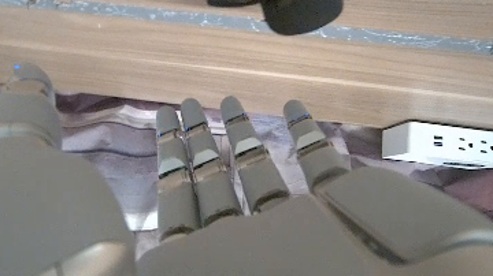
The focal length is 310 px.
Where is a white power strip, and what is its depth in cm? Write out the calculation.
Pixel: (416, 141)
Edges: (443, 164), (448, 126)
Size in pixels = sqrt((448 - 443)**2 + (164 - 126)**2) = 38 px
Real size ~ 5.4 cm
Depth = focal length * real size / size in pixels = 310 * 5.4 / 38 = 44.1 cm
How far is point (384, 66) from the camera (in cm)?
29.4
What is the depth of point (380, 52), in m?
0.269
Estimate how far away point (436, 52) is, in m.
0.257
